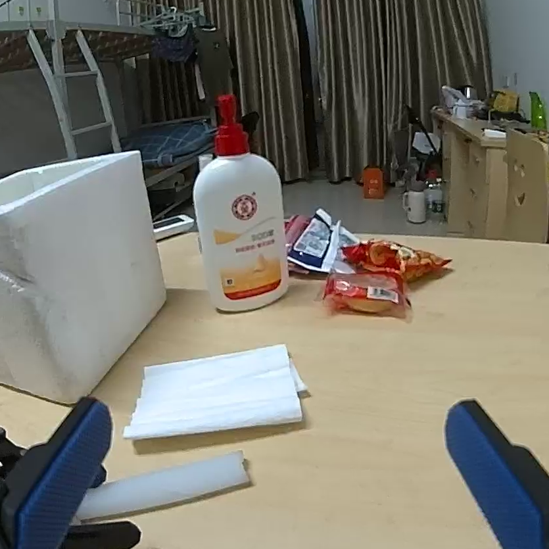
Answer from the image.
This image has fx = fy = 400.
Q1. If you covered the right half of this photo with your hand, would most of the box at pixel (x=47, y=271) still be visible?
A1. Yes

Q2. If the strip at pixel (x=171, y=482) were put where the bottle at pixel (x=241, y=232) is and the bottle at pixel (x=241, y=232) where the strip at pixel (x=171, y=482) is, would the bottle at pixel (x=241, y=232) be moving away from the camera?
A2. No

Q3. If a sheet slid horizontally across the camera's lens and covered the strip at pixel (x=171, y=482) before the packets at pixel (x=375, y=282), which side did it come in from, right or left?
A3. Left

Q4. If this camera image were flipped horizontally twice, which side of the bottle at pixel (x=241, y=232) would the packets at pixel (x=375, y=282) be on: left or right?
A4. Right

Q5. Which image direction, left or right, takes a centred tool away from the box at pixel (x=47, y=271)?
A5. Right

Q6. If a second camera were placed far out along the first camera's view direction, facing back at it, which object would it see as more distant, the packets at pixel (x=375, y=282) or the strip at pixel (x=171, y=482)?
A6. The strip

